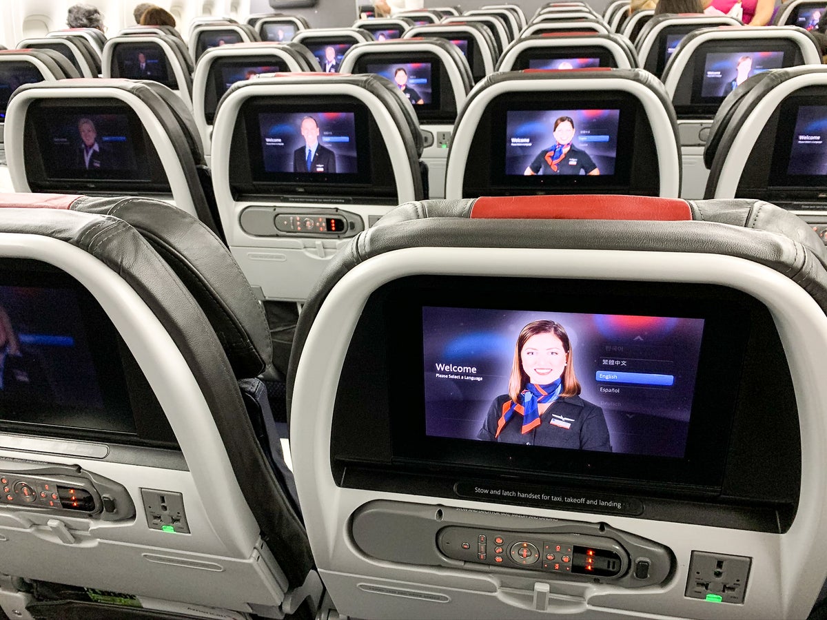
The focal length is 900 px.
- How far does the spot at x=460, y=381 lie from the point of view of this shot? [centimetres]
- Roughly 80.6 centimetres.
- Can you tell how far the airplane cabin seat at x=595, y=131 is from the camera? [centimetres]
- It's roughly 152.9 centimetres from the lens.
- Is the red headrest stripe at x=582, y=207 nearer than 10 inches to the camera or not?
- no
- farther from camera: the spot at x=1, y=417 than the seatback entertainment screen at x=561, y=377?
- yes
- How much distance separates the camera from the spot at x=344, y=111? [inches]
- Somewhere near 61.8 inches.
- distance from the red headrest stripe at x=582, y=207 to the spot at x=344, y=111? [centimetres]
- Close to 91.4 centimetres.
